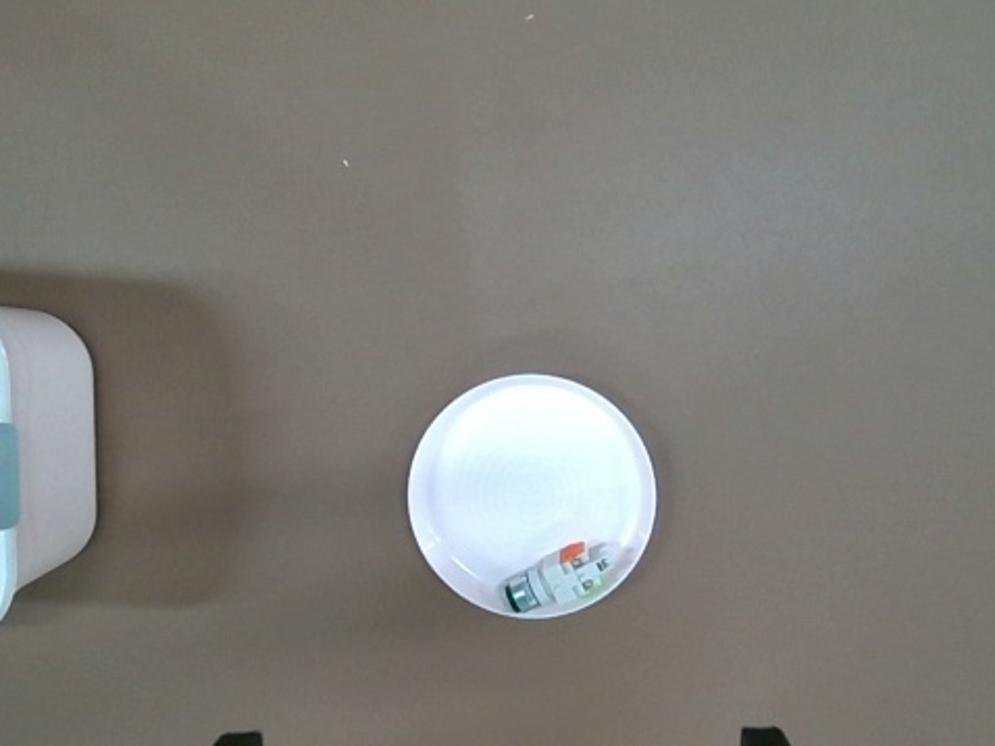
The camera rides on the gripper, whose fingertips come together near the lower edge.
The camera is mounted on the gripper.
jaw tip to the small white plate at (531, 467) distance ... 0.441 m
